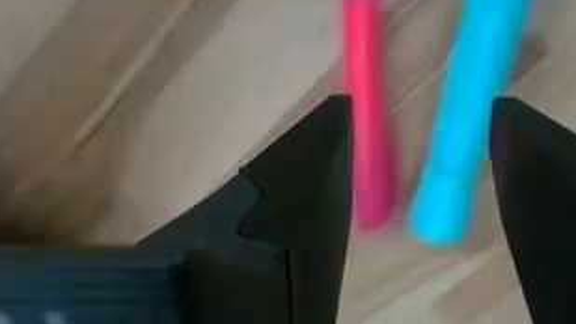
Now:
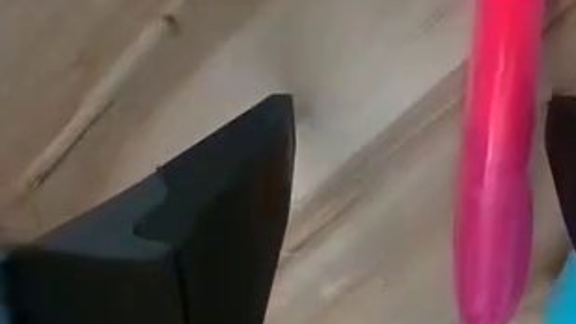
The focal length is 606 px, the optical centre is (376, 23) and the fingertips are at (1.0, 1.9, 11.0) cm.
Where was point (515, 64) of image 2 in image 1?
[372, 57]
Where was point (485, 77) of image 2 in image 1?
[355, 66]
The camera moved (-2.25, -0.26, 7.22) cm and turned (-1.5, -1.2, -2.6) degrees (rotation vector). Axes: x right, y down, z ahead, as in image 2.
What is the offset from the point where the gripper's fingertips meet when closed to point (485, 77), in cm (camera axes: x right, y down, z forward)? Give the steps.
In image 1: (355, 66)
Lens distortion: small
With the camera's turn undone = (355, 66) rotated by (1.5, 1.2, 2.6) degrees = (366, 49)
Shift in x = 366 - 485 = -119 px
Pixels from centre = 366 - 376 = -10 px
Depth = (focal length × move right - pixels from centre × move ahead) / shift = (606 × (-2.25) - (-10) × 7.22) / (-119) = (-1363.5 - (-72.2)) / (-119) = -1291.3 / (-119) = 10.9 cm
Right of the camera = (x - centre x) × depth / focal length = (485 - 376) × 10.9 / 606 = 2.0 cm
Down from the camera = (y - centre y) × depth / focal length = (77 - 23) × 10.9 / 606 = 1.0 cm
Offset = (right, down, depth) - fingertips = (2.0, 1.0, 10.9) - (1.0, 1.9, 11.0) = (1.0, -0.9, -0.1) cm
Between the fingers? yes
